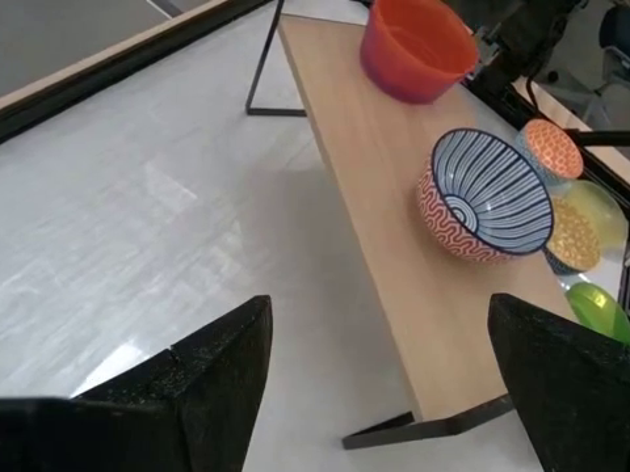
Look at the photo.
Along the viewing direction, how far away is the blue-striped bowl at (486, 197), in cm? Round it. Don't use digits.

Thirty-seven centimetres.

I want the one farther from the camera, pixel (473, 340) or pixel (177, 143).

Pixel (177, 143).

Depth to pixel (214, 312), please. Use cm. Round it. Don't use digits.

Forty-two centimetres.

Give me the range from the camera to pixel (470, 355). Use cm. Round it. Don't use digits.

Thirty-one centimetres.

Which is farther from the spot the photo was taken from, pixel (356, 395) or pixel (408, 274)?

Pixel (356, 395).

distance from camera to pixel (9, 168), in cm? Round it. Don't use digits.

Forty-one centimetres.

